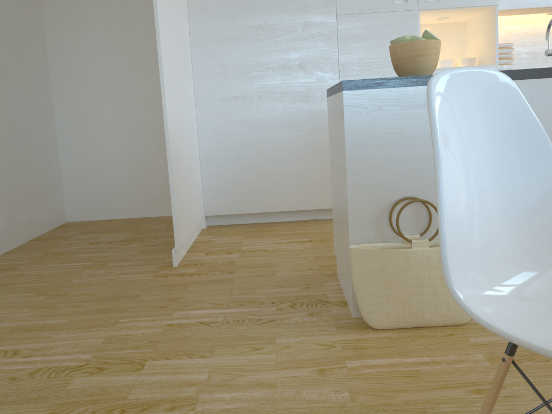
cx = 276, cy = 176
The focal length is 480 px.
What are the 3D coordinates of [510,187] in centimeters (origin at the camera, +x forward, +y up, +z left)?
(98, -2, -48)

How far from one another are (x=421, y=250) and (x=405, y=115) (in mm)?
518

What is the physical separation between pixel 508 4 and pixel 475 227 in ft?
11.4

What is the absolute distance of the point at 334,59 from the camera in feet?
11.7

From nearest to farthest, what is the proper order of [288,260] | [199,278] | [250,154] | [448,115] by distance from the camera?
[448,115]
[199,278]
[288,260]
[250,154]

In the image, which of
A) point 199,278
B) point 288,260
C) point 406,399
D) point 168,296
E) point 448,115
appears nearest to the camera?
point 448,115

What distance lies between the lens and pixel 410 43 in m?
1.88

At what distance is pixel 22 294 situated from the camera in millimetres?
2465

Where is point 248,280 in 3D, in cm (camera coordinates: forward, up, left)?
(247, -53, 14)

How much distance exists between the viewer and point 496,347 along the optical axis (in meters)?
1.63

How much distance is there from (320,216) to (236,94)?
3.82ft

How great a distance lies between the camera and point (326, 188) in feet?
12.1

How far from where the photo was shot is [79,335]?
1937 millimetres

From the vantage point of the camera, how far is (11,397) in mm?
1507

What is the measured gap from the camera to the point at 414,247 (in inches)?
69.2

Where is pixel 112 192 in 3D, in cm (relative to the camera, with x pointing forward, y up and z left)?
(432, -14, 148)

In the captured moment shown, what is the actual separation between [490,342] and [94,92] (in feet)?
12.2

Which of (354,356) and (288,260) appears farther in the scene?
(288,260)

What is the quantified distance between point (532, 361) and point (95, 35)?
3.99 meters

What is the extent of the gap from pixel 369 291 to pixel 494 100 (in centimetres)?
99

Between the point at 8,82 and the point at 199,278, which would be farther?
the point at 8,82

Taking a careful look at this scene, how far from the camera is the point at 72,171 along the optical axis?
4.29 meters

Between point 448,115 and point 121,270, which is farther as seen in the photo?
point 121,270
